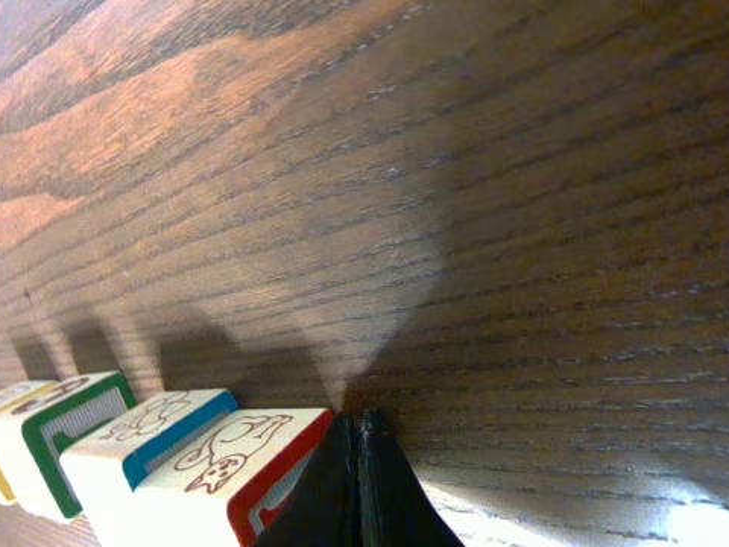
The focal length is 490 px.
At which pixel can you see an end block, and how far away, in centimeters?

(228, 455), 9.4 cm

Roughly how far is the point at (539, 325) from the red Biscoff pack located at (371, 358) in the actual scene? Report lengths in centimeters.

No red Biscoff pack visible

